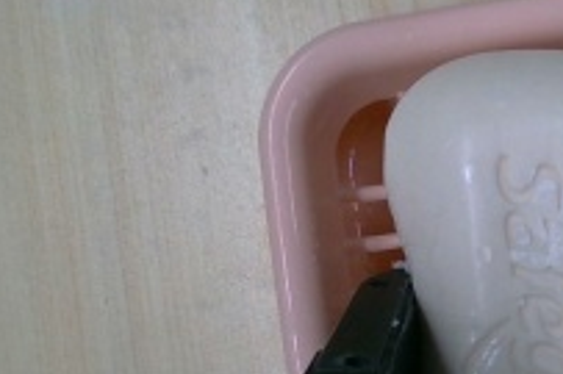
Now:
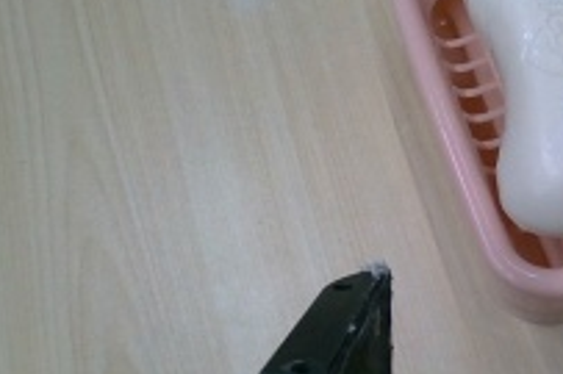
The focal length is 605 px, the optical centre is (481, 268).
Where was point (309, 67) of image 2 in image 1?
[157, 138]
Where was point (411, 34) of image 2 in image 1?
[286, 208]
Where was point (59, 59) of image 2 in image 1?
out of view
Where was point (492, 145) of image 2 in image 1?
out of view
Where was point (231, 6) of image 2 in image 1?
out of view
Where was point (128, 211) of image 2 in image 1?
out of view
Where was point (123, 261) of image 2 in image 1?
out of view
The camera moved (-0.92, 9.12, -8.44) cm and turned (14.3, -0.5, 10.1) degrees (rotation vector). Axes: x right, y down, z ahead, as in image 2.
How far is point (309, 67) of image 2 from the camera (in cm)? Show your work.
In image 1: (157, 138)
Lens distortion: small
Without the rotation = (157, 138) rotated by (-14.3, 0.5, -10.1) degrees = (163, 348)
Shift in y = 348 - 67 = 281 px
Pixels from centre = 348 - 268 = 80 px
Depth = (focal length × move down - pixels from centre × move ahead) / shift = (605 × 9.12 - 80 × (-8.44)) / 281 = (5517.6 - (-675.2)) / 281 = 6192.8 / 281 = 22.0 cm
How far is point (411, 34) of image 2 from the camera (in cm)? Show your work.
In image 1: (286, 208)
Lens distortion: small
Without the rotation = (286, 208) rotated by (-14.3, 0.5, -10.1) degrees = (295, 394)
Shift in y = 394 - 34 = 360 px
Pixels from centre = 394 - 268 = 126 px
Depth = (focal length × move down - pixels from centre × move ahead) / shift = (605 × 9.12 - 126 × (-8.44)) / 360 = (5517.6 - (-1063.44)) / 360 = 6581.04 / 360 = 18.3 cm
